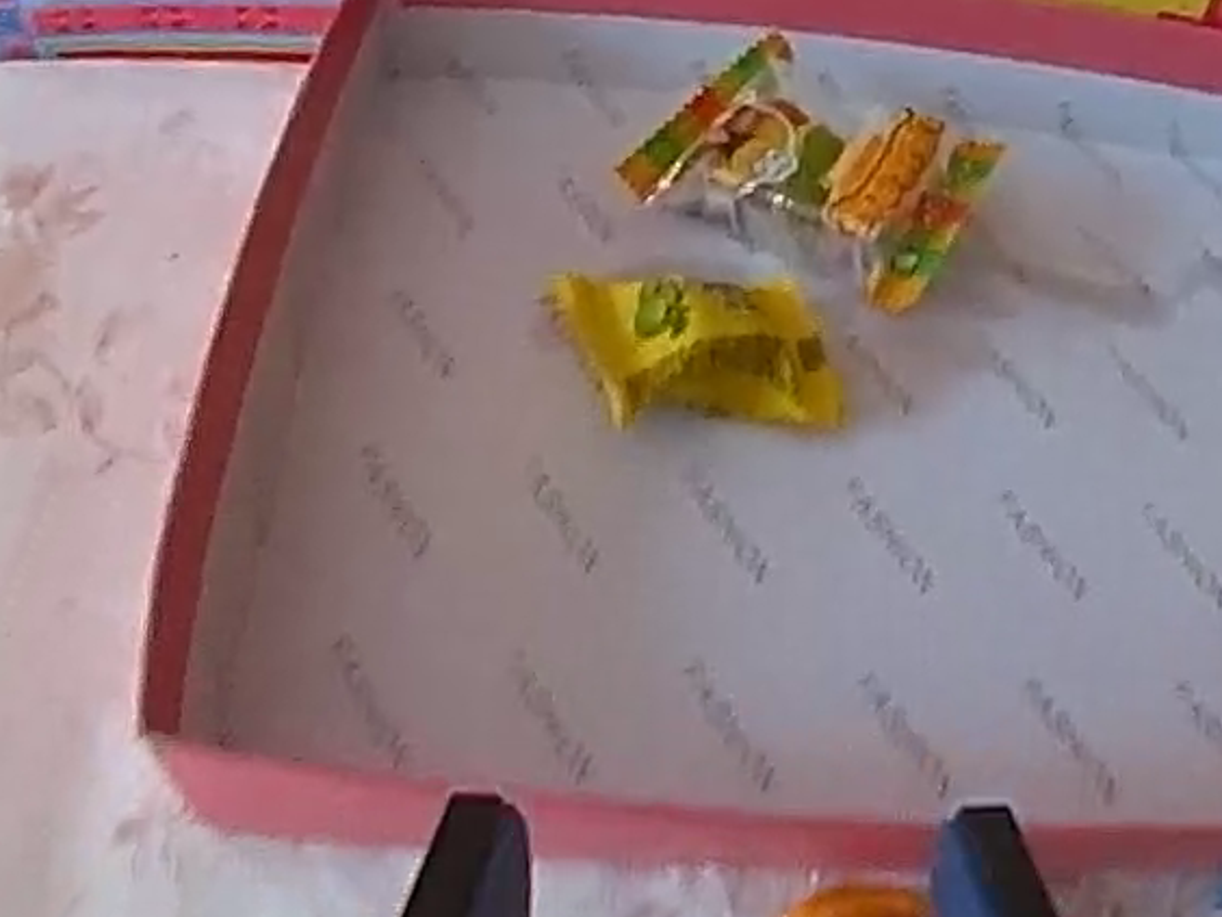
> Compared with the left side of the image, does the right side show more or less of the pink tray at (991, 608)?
more
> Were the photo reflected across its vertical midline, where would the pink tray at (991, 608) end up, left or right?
left
